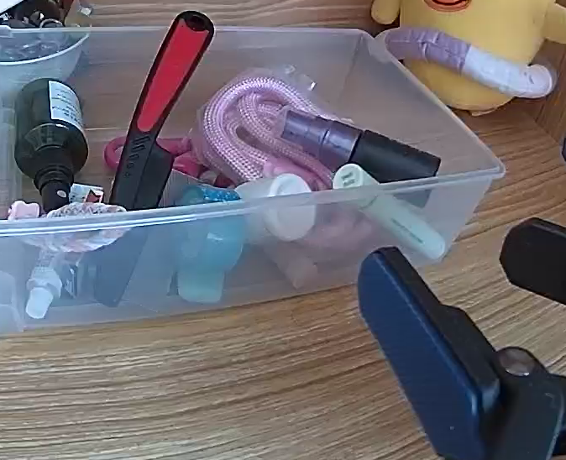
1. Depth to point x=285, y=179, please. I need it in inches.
9.0in
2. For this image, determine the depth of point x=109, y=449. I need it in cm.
18.7cm
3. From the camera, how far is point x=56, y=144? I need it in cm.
24.8cm
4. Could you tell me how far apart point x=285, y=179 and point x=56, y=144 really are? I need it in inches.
4.8in
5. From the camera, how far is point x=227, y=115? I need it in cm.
29.3cm
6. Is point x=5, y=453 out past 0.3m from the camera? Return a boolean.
false
